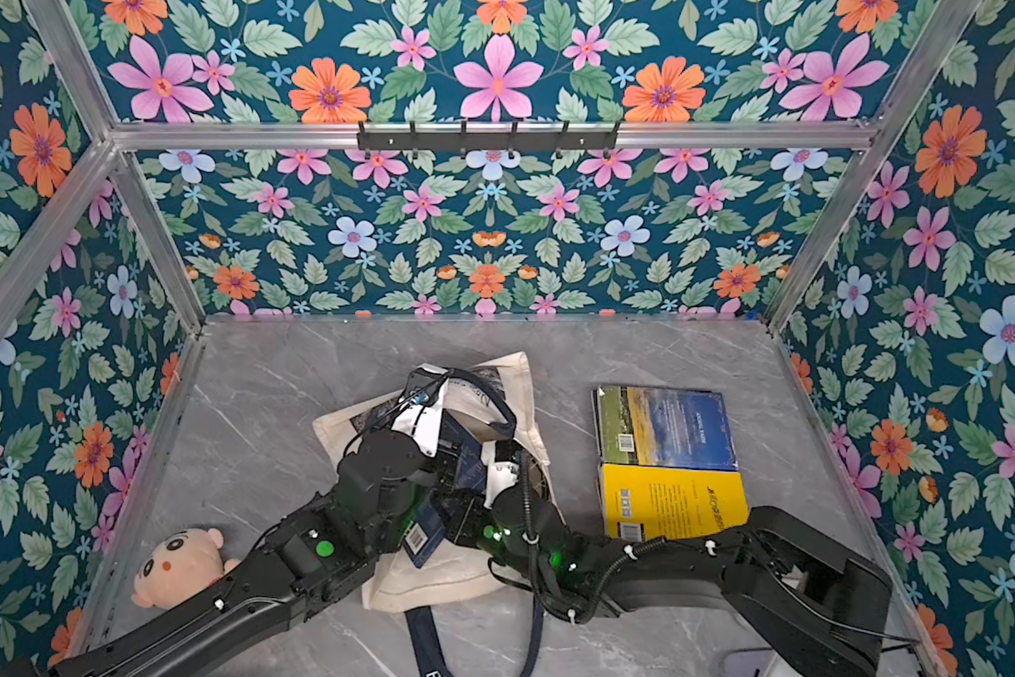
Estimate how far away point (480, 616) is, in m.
0.862
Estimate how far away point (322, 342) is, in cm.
119.5
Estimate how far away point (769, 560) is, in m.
0.524
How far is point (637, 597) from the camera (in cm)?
59.7
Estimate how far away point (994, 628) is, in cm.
77.9
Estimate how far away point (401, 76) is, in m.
0.891
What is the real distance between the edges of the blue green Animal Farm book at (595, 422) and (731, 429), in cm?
22.0
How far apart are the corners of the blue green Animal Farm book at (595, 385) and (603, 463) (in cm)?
13.8
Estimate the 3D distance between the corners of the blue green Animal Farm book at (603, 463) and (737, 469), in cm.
20.9
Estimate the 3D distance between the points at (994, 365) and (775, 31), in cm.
53.0
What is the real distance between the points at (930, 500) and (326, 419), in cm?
89.3
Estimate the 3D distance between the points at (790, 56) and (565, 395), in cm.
61.5
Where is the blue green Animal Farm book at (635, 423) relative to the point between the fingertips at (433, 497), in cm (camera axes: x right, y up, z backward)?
32.5, 9.2, -14.3
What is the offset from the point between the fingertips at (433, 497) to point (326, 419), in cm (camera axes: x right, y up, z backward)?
-16.1, 10.5, -5.4
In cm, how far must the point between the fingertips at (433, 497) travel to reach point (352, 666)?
24.9
